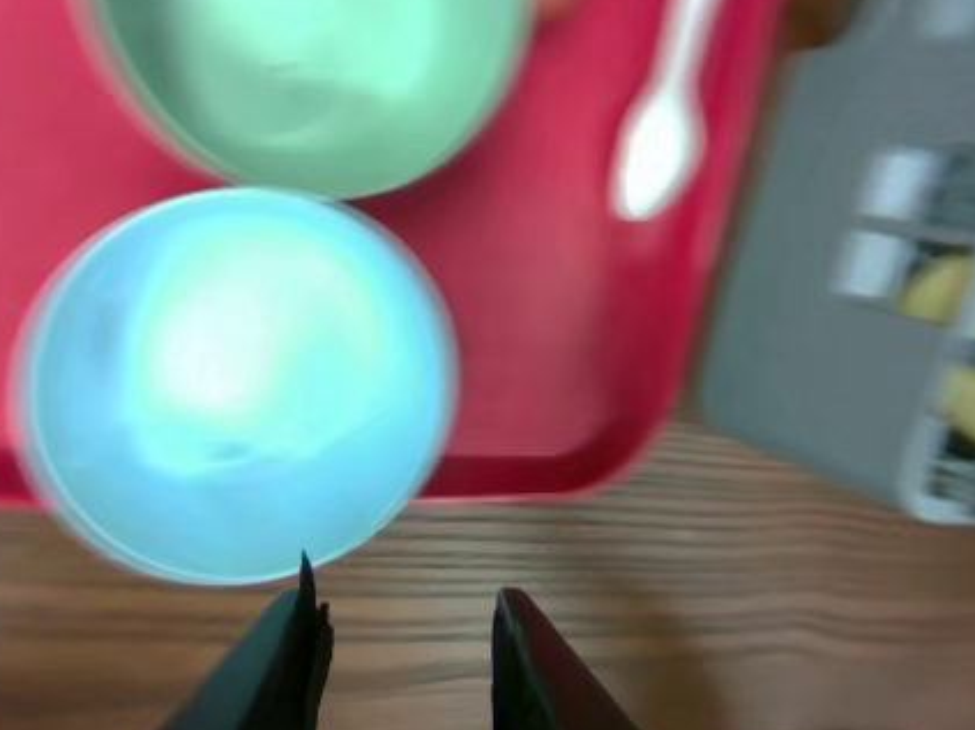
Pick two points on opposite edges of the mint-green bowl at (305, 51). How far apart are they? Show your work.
True span ≈ 11.2 cm
Edge pixels: (116, 73), (512, 73)
Span in the image = 512 − 116 = 396 px
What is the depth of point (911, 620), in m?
0.477
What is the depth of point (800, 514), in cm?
40.2
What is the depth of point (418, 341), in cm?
24.4
